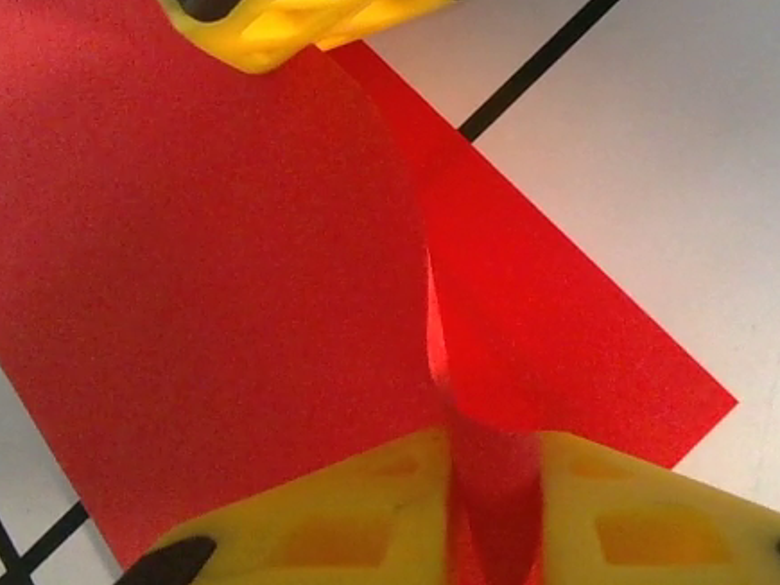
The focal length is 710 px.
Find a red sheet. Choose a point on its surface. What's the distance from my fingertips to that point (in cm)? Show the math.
Where the fingertips would meet: pixel (493, 465), depth ~ 9.4 cm
Red sheet: pixel (185, 246), depth ~ 13.8 cm
Forward = object depth - fingertip depth = 13.8 - 9.4 = 4.4 cm
Right of the fingertips ~ -5.9 cm
Down from the fingertips ~ -2.6 cm
Straight-line distance = sqrt(forward**2 + right**2 + down**2) = sqrt(4.4**2 + (-5.9)**2 + (-2.6)**2) = 7.8 cm
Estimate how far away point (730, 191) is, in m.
0.114
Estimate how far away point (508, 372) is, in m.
0.117
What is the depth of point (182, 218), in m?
0.139
